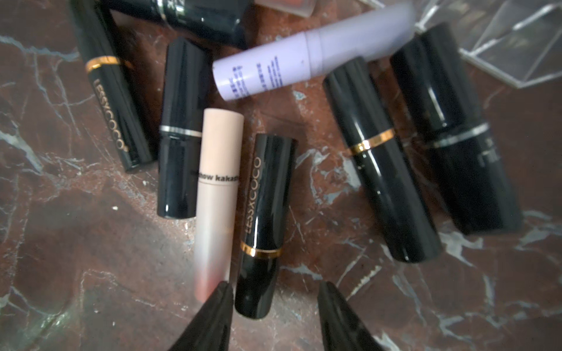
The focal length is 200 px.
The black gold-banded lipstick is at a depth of 8.6 centimeters.
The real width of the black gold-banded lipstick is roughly 1.8 centimeters.
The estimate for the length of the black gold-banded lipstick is 7.8 centimeters.
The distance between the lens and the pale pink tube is 8.9 centimeters.
